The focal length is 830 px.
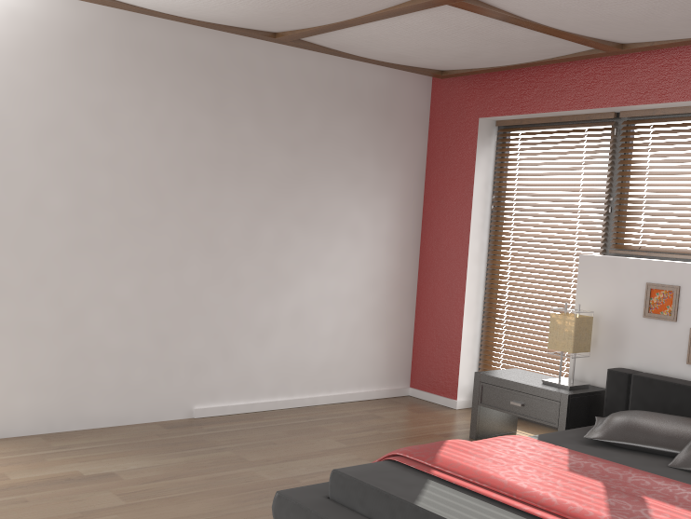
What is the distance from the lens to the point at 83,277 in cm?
470

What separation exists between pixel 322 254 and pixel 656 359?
227 centimetres

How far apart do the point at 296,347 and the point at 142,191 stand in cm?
156

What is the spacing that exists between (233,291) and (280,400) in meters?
0.86

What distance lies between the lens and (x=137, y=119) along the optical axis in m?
4.85

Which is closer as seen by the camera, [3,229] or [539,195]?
[3,229]

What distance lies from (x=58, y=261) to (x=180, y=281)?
0.78 meters

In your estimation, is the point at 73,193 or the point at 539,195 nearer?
the point at 73,193

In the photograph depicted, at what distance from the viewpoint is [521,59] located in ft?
16.7

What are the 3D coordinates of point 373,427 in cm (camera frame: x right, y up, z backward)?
(18, -109, -531)

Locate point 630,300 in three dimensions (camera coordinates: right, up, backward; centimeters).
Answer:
(166, -24, -487)

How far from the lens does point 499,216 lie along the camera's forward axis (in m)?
6.06

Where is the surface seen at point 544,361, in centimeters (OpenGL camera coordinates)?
(135, -69, -566)

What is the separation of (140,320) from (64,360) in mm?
509

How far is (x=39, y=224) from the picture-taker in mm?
4526

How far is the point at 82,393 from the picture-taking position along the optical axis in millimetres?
4747

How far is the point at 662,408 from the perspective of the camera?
14.7ft

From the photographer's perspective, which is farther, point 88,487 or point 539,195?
point 539,195

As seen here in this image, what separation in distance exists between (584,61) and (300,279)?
2306 mm

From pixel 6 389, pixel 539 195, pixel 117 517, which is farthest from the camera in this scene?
pixel 539 195

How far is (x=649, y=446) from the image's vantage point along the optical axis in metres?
3.88

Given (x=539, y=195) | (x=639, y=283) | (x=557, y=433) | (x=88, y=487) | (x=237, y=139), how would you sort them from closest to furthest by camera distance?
(x=88, y=487)
(x=557, y=433)
(x=639, y=283)
(x=237, y=139)
(x=539, y=195)

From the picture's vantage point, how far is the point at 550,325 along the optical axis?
4.93 metres
